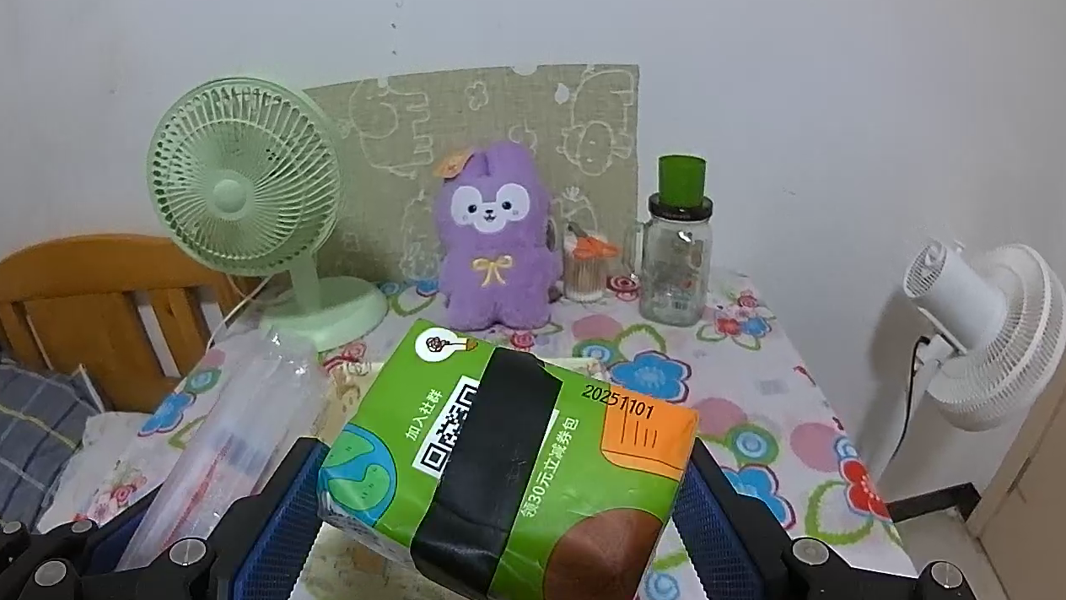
How far do you reckon the green tissue pack at pixel (513, 466) is from the purple plush at pixel (496, 246)?
a. 103.2 centimeters
b. 22.4 centimeters
c. 48.0 centimeters
d. 10.4 centimeters
c
Check whether the purple plush measures more than 20 centimeters from side to side.
a. No
b. Yes
a
Which has more distance from the camera: the purple plush or the green tissue pack?
a. the green tissue pack
b. the purple plush
b
